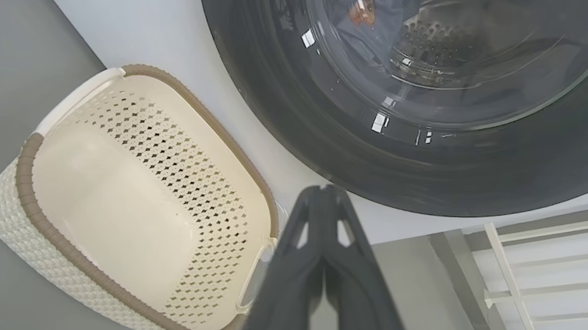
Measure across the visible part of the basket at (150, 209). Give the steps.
Physical size ~ 23.4 cm
Edge pixels: (79, 300), (218, 124)
Apparent size = sqrt((218 - 79)**2 + (300 - 124)**2) = 224 px
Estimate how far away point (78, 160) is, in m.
0.459
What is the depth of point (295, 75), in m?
0.391
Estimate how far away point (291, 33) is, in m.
0.381
